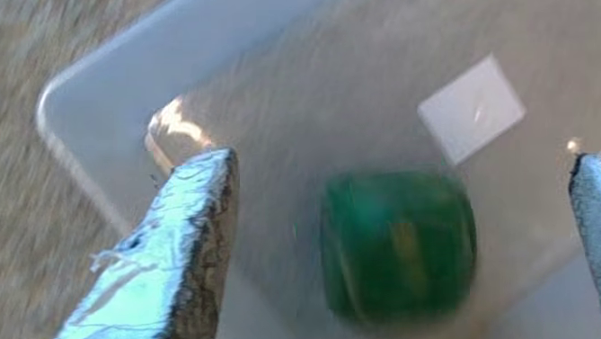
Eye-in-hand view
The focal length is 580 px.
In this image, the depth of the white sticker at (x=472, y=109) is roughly 25 centimeters.
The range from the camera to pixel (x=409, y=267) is 20 centimeters.
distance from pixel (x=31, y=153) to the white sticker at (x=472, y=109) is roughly 18 centimeters
